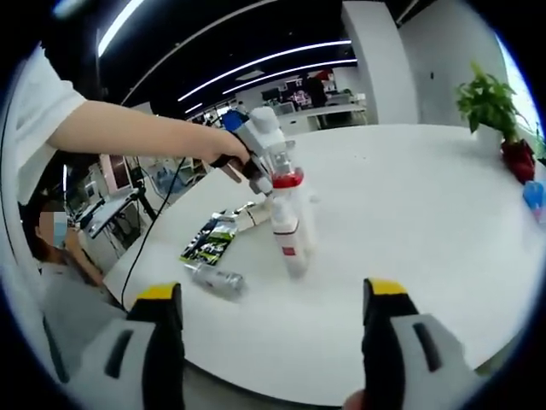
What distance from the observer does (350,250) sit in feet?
0.81

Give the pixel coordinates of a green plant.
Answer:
[488,101]

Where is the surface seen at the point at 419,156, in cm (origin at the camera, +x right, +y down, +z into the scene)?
(47.9, -15.4, 41.9)

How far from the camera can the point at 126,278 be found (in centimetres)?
31.5

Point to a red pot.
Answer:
(518, 157)

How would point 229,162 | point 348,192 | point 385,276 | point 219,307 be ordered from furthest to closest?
1. point 348,192
2. point 229,162
3. point 219,307
4. point 385,276

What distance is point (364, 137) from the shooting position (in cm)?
70.0

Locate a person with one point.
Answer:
[54, 256]

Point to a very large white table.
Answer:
(444,248)

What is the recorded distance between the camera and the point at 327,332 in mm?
155

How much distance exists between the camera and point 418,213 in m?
0.25

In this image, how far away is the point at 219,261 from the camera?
0.31 m

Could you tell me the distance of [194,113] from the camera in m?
4.84

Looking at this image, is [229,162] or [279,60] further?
[279,60]

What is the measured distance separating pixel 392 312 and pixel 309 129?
2422mm

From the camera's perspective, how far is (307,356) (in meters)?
0.14

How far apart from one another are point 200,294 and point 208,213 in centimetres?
27.0

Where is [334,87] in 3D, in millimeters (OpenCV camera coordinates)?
(2004, -3691, 4545)

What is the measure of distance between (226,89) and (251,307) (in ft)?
19.58

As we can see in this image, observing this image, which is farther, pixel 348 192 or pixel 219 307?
pixel 348 192

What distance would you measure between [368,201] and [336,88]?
5.88 m
